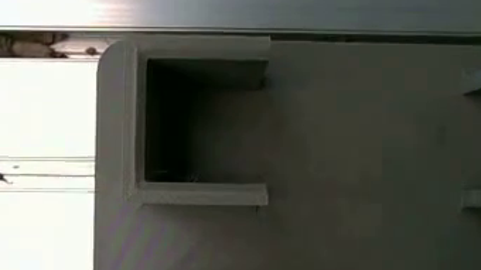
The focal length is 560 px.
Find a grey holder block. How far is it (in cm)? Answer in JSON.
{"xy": [174, 75], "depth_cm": 14.6}
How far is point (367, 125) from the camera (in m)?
0.165
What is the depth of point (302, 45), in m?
0.165
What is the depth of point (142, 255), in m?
0.164
